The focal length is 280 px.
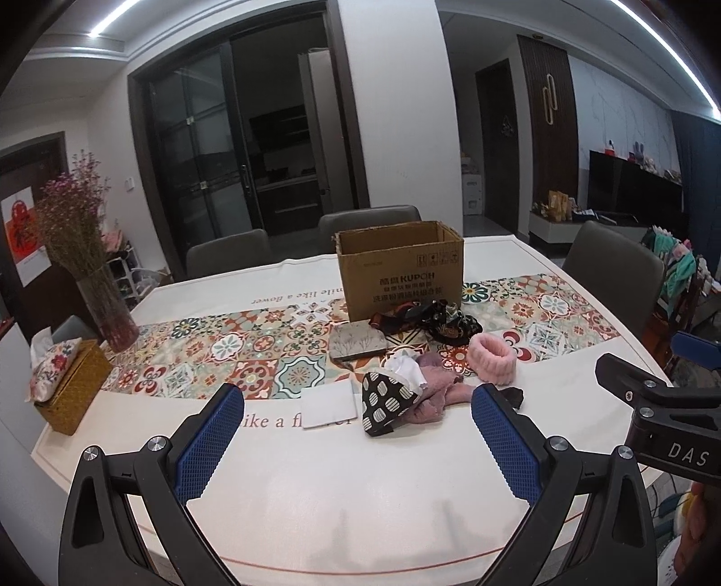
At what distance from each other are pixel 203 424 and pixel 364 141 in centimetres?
164.0

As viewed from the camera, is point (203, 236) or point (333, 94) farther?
point (203, 236)

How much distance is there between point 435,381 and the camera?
368 mm

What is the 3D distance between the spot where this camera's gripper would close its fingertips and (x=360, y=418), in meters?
0.263

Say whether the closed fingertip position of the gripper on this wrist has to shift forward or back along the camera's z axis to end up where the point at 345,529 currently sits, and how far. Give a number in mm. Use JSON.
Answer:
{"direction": "forward", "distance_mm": 101}

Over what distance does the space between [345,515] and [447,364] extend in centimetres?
27.6

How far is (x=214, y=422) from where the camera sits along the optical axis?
83 mm

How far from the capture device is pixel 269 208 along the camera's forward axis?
3398 mm

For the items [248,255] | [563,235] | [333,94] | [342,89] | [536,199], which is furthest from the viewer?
[536,199]

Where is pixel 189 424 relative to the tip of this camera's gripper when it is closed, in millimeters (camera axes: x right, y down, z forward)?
(-58, 6, -53)

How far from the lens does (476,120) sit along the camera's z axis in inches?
114.09

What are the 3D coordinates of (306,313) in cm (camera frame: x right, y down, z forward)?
(-11.4, 1.5, 61.5)

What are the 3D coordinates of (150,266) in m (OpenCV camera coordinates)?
(-1.641, -0.317, 1.735)

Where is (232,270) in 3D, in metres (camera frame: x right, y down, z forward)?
(-0.462, -0.134, 0.947)

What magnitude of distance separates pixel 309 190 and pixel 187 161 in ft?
6.506

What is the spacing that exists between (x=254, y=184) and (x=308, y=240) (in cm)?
168.1

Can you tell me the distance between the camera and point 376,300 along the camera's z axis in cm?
51.5

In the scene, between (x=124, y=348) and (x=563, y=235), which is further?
(x=563, y=235)

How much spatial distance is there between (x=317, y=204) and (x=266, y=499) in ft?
11.503

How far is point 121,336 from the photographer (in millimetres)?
578

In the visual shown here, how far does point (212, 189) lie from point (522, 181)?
2.875m

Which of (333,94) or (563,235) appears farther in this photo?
(563,235)

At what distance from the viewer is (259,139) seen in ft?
10.101

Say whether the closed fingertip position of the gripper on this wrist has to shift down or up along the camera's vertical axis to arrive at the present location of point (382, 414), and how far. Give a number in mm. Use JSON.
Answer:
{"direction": "down", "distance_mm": 98}

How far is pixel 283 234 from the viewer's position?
357.9 centimetres

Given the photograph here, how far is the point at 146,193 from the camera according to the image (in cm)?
143.1

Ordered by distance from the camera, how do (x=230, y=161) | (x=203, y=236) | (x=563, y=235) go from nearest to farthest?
(x=230, y=161) < (x=203, y=236) < (x=563, y=235)
